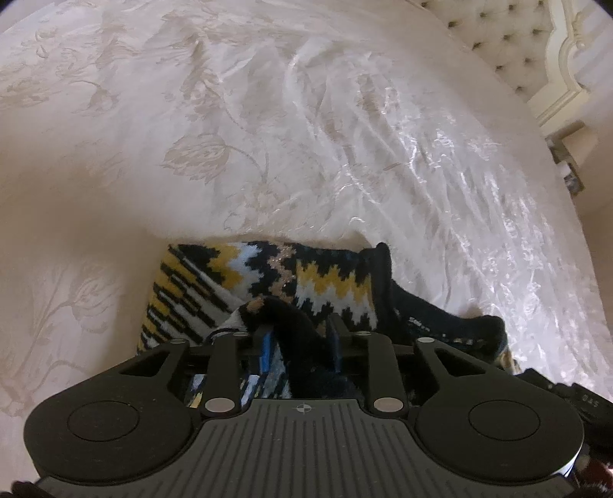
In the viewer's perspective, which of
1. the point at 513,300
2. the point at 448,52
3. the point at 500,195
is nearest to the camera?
the point at 513,300

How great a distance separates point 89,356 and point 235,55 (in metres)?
0.330

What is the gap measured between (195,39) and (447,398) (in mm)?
393

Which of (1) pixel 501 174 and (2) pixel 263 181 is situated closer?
(2) pixel 263 181

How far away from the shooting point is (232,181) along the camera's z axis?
20.2cm

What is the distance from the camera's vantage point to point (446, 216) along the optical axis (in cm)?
30.9

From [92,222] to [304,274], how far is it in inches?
5.84

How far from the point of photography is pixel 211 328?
0.495 ft

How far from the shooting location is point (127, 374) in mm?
70

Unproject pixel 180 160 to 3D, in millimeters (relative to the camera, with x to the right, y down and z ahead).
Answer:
(-91, -72, 190)

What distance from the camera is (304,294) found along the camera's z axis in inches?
7.35

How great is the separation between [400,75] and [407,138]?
22.7 cm

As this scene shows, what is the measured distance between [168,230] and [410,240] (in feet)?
0.691

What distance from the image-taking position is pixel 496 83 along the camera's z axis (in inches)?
31.21

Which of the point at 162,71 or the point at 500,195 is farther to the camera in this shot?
the point at 500,195

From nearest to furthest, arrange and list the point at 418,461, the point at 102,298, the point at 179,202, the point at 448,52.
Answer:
1. the point at 418,461
2. the point at 102,298
3. the point at 179,202
4. the point at 448,52

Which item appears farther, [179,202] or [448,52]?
[448,52]

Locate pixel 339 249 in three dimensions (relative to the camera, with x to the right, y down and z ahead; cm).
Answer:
(2.7, -0.5, 21.0)

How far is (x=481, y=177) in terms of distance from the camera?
16.37 inches

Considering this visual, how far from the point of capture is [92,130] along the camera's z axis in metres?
0.165

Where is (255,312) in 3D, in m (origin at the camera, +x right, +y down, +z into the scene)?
(-0.023, 0.027, 0.135)

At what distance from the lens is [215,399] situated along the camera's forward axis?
0.062m

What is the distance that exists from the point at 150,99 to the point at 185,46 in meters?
0.113
